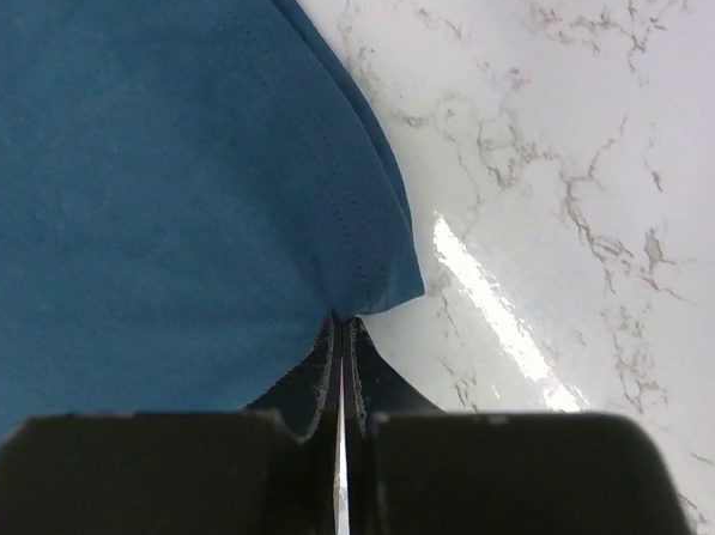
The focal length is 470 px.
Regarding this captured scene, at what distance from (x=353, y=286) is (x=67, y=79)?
0.118m

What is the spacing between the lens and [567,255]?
0.151 meters

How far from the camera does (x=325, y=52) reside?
0.145m

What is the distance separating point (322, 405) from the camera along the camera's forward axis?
0.265 feet

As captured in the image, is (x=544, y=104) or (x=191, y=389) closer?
(x=544, y=104)

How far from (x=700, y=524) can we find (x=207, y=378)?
176mm

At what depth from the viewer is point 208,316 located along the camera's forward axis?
0.161m

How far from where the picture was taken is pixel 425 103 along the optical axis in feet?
0.481

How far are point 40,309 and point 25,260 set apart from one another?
0.018 m

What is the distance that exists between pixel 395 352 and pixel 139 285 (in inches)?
3.59

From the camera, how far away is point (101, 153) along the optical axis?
15.6 centimetres

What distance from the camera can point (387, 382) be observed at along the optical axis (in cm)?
9.2

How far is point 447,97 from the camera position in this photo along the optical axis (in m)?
0.146

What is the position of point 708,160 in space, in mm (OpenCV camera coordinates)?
(108, -33, 144)

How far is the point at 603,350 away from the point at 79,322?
0.180 metres

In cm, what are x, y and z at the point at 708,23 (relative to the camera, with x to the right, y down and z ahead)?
(10.4, -7.3, 13.9)

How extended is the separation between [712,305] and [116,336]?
0.200 metres

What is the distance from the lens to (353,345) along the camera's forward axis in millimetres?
115

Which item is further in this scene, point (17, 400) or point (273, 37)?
point (17, 400)

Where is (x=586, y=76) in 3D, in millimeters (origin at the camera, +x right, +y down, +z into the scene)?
(70, -59, 143)
